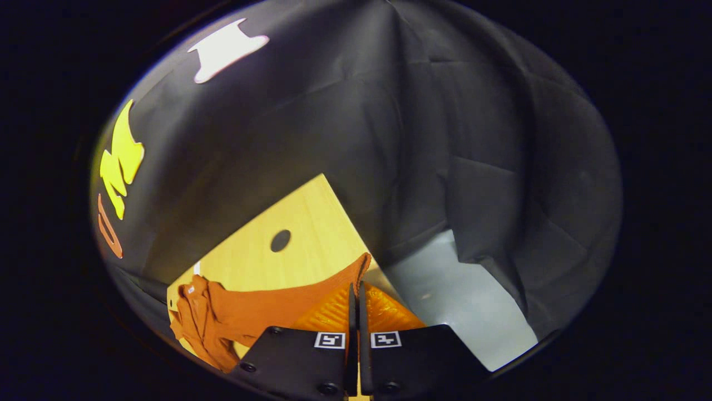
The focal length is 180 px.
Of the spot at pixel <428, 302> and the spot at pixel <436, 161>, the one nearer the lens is the spot at pixel <436, 161>.
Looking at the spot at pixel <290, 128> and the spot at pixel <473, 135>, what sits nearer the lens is the spot at pixel <290, 128>.
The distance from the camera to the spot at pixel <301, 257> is 27 cm.
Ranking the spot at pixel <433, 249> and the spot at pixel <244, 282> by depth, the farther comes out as the spot at pixel <433, 249>.
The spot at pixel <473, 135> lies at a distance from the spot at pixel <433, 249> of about 70 cm.
